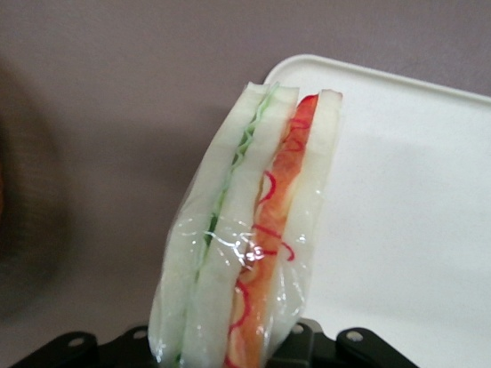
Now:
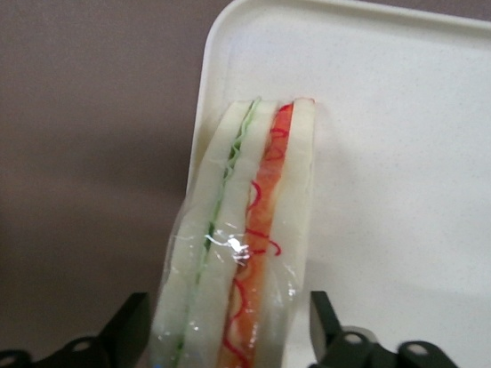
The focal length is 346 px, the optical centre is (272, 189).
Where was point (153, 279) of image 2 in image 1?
hidden
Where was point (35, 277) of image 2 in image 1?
[111, 248]
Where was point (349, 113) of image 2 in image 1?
[355, 137]
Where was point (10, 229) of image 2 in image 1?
[95, 211]
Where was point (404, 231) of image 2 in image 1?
[387, 217]
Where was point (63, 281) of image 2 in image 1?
[134, 251]
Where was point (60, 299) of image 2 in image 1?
[130, 264]
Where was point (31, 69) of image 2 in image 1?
[125, 93]
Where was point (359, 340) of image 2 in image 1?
on the gripper
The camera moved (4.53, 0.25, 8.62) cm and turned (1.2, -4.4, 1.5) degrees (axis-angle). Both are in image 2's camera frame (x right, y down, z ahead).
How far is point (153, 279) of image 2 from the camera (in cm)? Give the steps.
In image 1: hidden, so can't triangulate
Depth ≈ 22.9 cm
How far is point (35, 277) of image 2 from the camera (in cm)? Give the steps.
In image 1: (111, 248)
Lens distortion: small
Without the rotation = (111, 248) rotated by (-1.2, 4.4, -1.5) degrees = (143, 257)
Parallax in x = 143 - 35 = 108 px
Pixels from centre = 143 - 272 = -129 px
Depth = (focal length · move right - pixels from centre · move ahead) / parallax = (346 · 4.53 - (-129) · 8.62) / 108 = (1567.38 - (-1111.98)) / 108 = 2679.36 / 108 = 24.8 cm
